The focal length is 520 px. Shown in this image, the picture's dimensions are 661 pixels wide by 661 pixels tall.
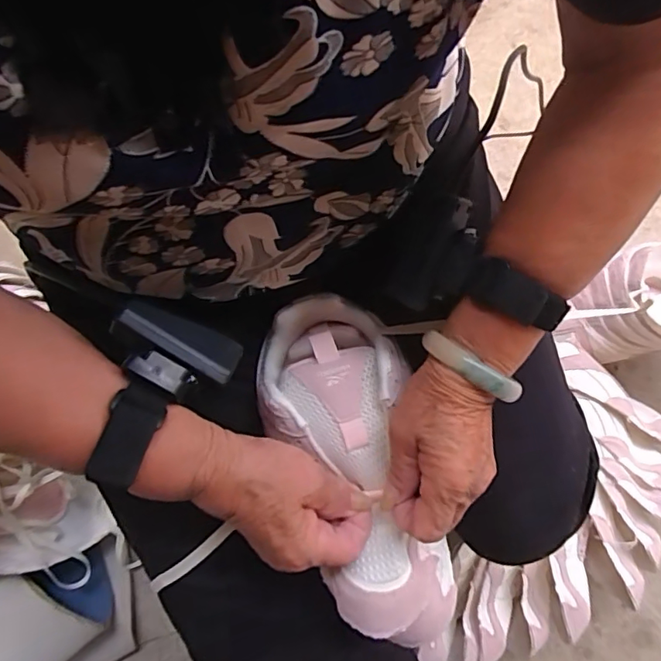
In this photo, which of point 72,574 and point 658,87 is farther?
point 72,574

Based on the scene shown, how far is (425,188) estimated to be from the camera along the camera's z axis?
343mm

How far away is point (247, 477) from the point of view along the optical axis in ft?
0.959

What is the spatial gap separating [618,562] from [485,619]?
16.5 cm

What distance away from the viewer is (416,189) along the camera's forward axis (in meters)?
0.349

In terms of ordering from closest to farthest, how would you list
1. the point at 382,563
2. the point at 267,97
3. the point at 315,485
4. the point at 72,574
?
the point at 267,97, the point at 315,485, the point at 382,563, the point at 72,574

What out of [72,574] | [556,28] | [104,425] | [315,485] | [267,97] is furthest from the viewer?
[556,28]

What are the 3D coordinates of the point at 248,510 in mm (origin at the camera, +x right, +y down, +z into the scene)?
(-44, 97, 294)

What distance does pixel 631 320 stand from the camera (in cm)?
60.4

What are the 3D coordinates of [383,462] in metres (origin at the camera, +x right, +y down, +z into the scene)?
(0.035, 0.084, 0.340)

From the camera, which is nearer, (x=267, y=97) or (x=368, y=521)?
(x=267, y=97)

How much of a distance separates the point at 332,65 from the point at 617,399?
0.550 meters

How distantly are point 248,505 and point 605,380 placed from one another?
1.619 ft

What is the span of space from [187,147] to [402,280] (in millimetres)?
149

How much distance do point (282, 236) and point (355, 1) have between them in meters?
0.148

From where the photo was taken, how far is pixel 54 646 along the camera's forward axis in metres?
0.695

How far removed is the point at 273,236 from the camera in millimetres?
309

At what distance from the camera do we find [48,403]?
26.2 centimetres

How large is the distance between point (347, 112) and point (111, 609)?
27.40 inches

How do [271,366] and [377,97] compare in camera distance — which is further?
[271,366]

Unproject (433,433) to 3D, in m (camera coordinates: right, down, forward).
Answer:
(0.058, 0.057, 0.295)

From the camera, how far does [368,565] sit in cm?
33.6

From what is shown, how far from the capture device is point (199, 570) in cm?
36.1
